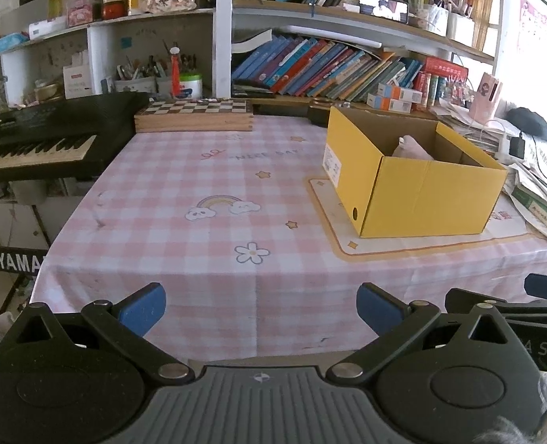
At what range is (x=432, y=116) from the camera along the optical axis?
0.848m

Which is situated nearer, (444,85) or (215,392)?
(215,392)

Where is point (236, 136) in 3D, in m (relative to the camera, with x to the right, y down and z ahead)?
(-0.080, -0.189, 0.633)

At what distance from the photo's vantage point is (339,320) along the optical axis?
0.377 metres

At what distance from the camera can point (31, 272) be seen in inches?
30.48

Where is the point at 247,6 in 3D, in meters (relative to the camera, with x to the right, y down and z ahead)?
(-0.061, -0.571, 0.631)

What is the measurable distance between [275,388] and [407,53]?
1.109 m

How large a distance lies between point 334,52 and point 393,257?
2.268ft

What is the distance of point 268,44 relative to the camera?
0.742 metres

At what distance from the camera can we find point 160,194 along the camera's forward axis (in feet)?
1.389

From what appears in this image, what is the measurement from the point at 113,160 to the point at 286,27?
0.562 metres

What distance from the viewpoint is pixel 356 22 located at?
0.734 m

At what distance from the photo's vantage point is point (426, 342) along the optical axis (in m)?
0.081

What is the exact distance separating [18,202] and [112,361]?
4.164ft

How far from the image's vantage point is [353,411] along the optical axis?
4.8 centimetres

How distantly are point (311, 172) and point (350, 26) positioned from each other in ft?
2.085

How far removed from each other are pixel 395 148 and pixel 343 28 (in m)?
0.552

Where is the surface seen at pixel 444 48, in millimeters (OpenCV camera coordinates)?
(674, -662, 861)

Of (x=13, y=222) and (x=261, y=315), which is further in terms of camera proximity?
(x=13, y=222)

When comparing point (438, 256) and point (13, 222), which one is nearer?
point (438, 256)

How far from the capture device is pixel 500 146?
67.2 cm

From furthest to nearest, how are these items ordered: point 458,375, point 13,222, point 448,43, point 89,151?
point 13,222 > point 448,43 > point 89,151 > point 458,375

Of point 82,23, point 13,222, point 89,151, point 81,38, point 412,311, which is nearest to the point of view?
point 412,311
